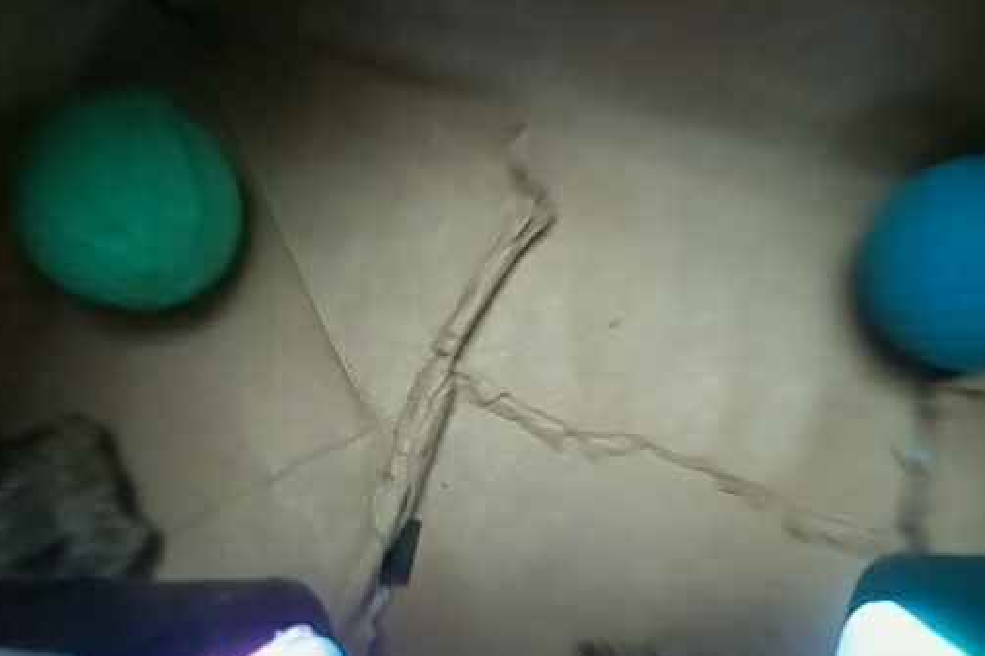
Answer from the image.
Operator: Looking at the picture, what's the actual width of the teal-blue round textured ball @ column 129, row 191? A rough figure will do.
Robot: I'd say 4 centimeters.
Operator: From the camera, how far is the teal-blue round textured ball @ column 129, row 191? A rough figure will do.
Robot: I'd say 11 centimeters.
